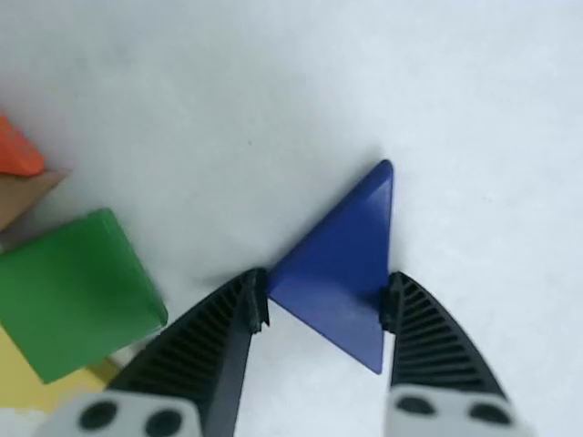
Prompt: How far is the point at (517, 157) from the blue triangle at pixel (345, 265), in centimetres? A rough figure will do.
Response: Around 6 cm.

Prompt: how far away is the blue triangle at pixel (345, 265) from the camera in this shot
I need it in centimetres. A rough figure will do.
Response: Around 12 cm.

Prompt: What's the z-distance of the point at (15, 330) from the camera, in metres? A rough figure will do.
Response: Around 0.13 m.

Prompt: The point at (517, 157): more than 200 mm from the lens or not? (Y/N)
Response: N.

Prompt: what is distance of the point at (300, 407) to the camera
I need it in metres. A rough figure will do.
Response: Around 0.16 m.

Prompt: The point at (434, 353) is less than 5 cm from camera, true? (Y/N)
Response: N.

